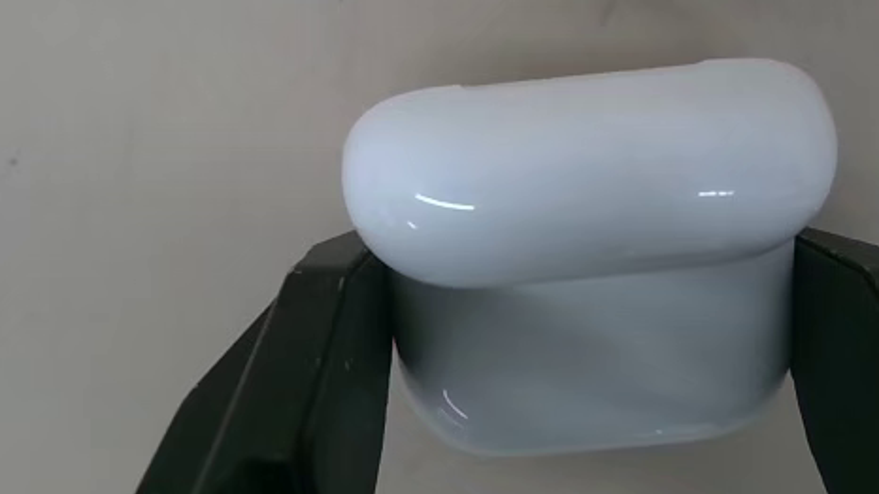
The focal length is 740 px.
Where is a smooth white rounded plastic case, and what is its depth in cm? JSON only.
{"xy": [585, 234], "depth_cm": 7.6}
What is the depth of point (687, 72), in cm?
8.0
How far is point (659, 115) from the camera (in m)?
0.076
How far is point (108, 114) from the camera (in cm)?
10.1
